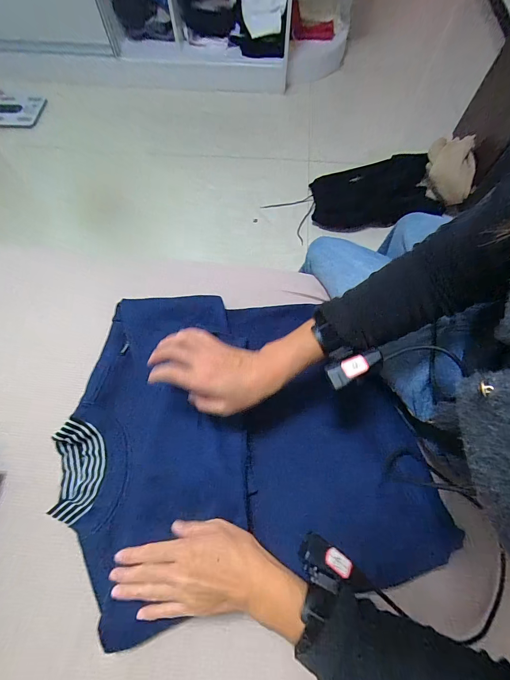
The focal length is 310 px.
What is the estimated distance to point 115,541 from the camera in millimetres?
392

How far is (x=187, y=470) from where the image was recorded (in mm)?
438

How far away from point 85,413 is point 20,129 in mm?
1492

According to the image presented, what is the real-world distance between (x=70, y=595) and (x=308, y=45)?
1888mm

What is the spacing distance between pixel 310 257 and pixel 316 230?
29.93 inches

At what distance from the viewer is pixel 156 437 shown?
45.6 cm

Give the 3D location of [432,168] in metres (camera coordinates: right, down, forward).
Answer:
(0.732, -0.704, 1.280)

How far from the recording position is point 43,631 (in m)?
0.381

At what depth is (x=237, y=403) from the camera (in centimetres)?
38.2

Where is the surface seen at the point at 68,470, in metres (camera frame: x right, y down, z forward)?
(-0.259, 0.181, 0.432)

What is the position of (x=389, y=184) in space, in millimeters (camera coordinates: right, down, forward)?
(563, -650, 1302)

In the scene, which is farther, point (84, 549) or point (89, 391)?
point (89, 391)

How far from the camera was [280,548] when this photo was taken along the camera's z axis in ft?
1.274

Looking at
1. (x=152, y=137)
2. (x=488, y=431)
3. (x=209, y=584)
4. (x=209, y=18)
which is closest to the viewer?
(x=488, y=431)

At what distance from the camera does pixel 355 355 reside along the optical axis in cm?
37.0

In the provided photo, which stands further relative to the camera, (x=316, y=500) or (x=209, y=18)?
(x=209, y=18)

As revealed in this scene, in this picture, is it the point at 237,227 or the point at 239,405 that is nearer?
the point at 239,405

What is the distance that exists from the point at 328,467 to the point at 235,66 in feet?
4.948

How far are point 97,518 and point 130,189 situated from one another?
1.487 meters

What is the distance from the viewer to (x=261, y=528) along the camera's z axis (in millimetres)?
402

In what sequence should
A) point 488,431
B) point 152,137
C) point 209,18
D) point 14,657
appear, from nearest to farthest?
point 488,431 → point 14,657 → point 209,18 → point 152,137

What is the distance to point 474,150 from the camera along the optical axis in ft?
3.999

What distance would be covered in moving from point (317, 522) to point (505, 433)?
275mm
